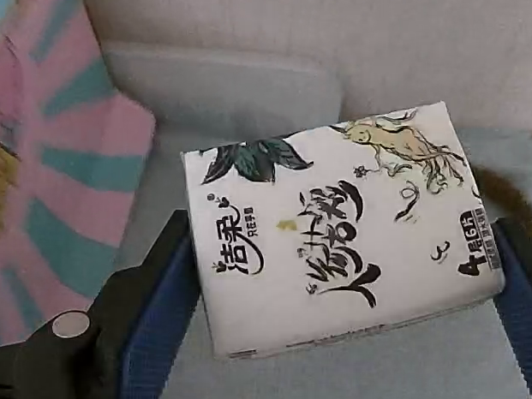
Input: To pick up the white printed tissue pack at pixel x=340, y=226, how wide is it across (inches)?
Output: My estimate is 2.3 in.
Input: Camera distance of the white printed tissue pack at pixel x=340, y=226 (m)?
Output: The camera is 0.105 m from the white printed tissue pack at pixel x=340, y=226.
